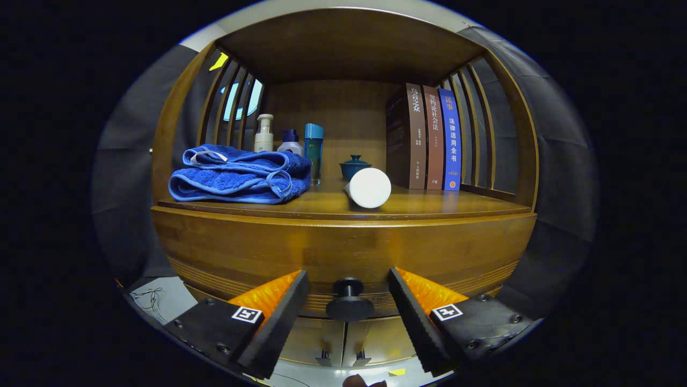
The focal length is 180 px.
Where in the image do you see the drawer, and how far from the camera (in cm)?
(343, 252), 13.5 cm

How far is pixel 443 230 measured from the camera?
135 mm

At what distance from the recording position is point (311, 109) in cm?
42.7

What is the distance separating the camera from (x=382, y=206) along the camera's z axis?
172 millimetres

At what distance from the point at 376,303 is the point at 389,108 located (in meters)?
0.479

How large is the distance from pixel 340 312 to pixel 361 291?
0.110 ft

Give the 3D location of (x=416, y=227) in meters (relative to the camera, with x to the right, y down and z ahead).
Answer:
(0.055, 0.024, 0.133)

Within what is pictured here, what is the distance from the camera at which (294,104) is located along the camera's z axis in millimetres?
421

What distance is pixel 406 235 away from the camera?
0.439 feet

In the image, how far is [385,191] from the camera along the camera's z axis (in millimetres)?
153

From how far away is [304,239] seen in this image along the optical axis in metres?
0.132

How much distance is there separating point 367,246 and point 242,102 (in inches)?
18.11

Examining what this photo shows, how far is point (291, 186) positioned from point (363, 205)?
8.1 centimetres

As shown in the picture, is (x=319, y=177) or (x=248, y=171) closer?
(x=248, y=171)

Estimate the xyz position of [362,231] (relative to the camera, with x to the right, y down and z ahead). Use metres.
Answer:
(0.012, 0.027, 0.132)

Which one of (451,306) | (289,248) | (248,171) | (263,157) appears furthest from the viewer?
(263,157)

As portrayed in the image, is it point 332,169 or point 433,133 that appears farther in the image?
point 332,169

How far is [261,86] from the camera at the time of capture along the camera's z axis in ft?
1.240
